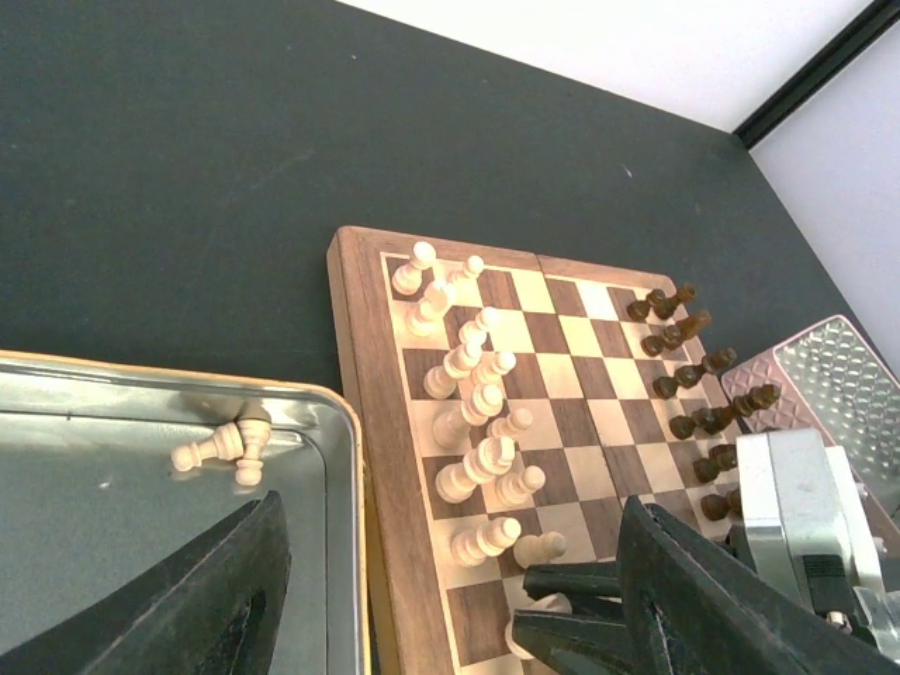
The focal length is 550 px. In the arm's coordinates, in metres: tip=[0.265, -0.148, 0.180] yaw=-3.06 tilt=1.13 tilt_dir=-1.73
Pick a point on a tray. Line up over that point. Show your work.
Tray: at (99, 506)
Going straight down, the gripper lands at: (261, 643)
Gap right in the image ~ -0.074 m
Gap up in the image ~ 0.042 m
Image right, in the arm's axes = (cos(yaw), sin(yaw)) = (cos(-3.06), sin(-3.06)) = (-0.997, -0.082)
Image up, in the arm's axes = (-sin(yaw), cos(yaw)) = (0.082, -0.997)
Move = gap right * image right + gap up * image up = -0.074 * (-0.997, -0.082) + 0.042 * (0.082, -0.997) = (0.077, -0.036) m
Goal = tip + move = (0.265, -0.148) + (0.077, -0.036) = (0.342, -0.184) m
Length of the move = sqrt(0.077**2 + (-0.036)**2) = 0.085 m
Lined up to begin with (within 0.02 m)? 0.085 >= 0.02, so no
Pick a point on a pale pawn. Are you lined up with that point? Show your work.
Pale pawn: at (408, 277)
Going straight down, the gripper lands at: (261, 643)
Gap right in the image ~ 0.035 m
Gap up in the image ~ 0.181 m
Image right, in the arm's axes = (cos(yaw), sin(yaw)) = (cos(-3.06), sin(-3.06)) = (-0.997, -0.082)
Image up, in the arm's axes = (-sin(yaw), cos(yaw)) = (0.082, -0.997)
Move = gap right * image right + gap up * image up = 0.035 * (-0.997, -0.082) + 0.181 * (0.082, -0.997) = (-0.020, -0.183) m
Goal = tip + move = (0.265, -0.148) + (-0.020, -0.183) = (0.245, -0.331) m
Length of the move = sqrt((-0.020)**2 + (-0.183)**2) = 0.184 m
Lined up (within 0.02 m)? 0.184 >= 0.02, so no
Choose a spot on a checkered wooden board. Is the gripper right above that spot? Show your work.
Checkered wooden board: at (601, 442)
Going straight down, the gripper lands at: (261, 643)
Gap right in the image ~ 0.169 m
Gap up in the image ~ 0.116 m
Image right, in the arm's axes = (cos(yaw), sin(yaw)) = (cos(-3.06), sin(-3.06)) = (-0.997, -0.082)
Image up, in the arm's axes = (-sin(yaw), cos(yaw)) = (0.082, -0.997)
Move = gap right * image right + gap up * image up = 0.169 * (-0.997, -0.082) + 0.116 * (0.082, -0.997) = (-0.159, -0.130) m
Goal = tip + move = (0.265, -0.148) + (-0.159, -0.130) = (0.106, -0.278) m
Length of the move = sqrt((-0.159)**2 + (-0.130)**2) = 0.205 m
Lined up (within 0.02 m)? 0.205 >= 0.02, so no
